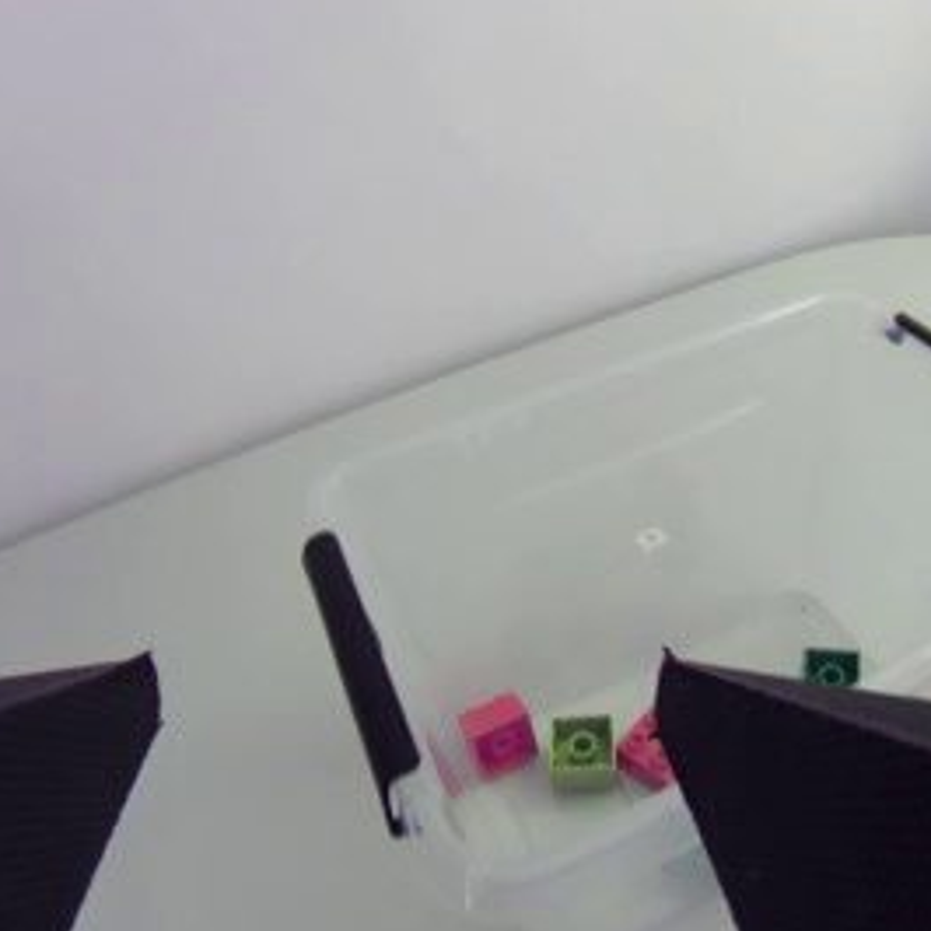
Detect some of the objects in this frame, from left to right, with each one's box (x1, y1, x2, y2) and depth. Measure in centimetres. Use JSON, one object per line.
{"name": "pink toy block", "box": [458, 693, 539, 777], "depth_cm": 37.3}
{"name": "green toy block", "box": [550, 718, 616, 794], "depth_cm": 35.5}
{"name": "pink toy block", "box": [616, 707, 676, 791], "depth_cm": 34.8}

